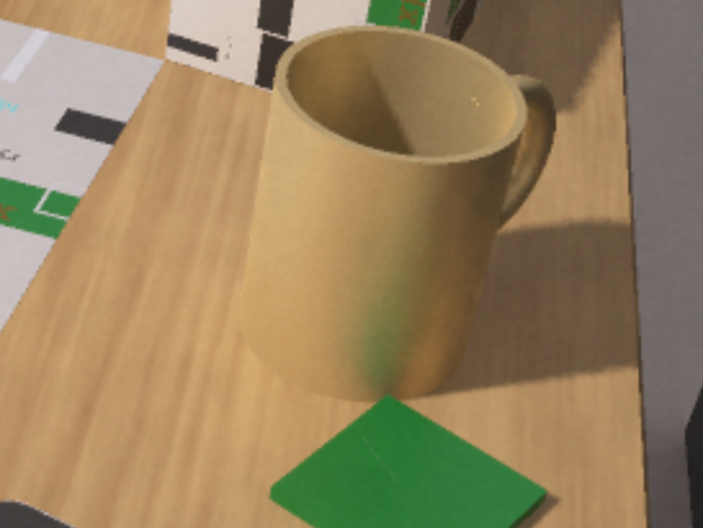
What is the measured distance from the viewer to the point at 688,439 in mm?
1607

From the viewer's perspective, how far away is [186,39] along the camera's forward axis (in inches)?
25.85

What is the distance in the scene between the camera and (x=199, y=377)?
20.71 inches

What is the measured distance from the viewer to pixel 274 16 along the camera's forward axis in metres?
0.640

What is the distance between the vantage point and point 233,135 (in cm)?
63.2

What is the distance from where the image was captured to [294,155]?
494 millimetres
